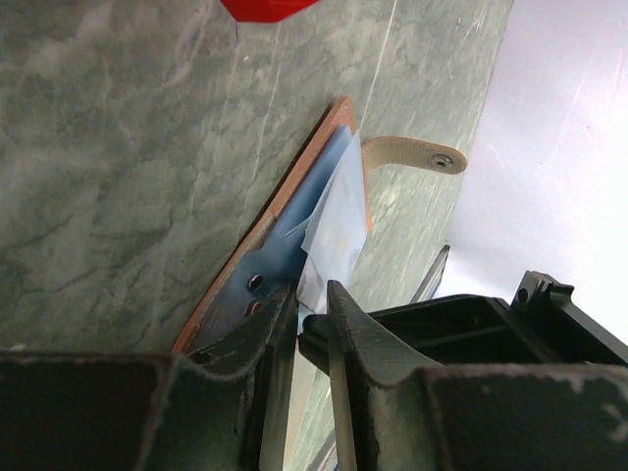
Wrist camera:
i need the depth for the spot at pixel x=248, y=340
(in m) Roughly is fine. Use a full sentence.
Measured from the camera, the spot at pixel x=248, y=340 is 0.09 m away.

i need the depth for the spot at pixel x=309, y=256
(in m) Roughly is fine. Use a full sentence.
Measured from the camera, the spot at pixel x=309, y=256 is 0.16 m away.

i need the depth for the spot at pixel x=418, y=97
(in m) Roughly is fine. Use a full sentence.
Measured from the camera, the spot at pixel x=418, y=97 is 0.25 m away.

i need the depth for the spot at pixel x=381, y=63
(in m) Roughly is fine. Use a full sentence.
Measured from the camera, the spot at pixel x=381, y=63 is 0.18 m away.

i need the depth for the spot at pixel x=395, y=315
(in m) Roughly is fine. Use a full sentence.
Measured from the camera, the spot at pixel x=395, y=315 is 0.16 m away.

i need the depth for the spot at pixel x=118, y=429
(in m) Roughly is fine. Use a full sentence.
Measured from the camera, the spot at pixel x=118, y=429 is 0.04 m away.

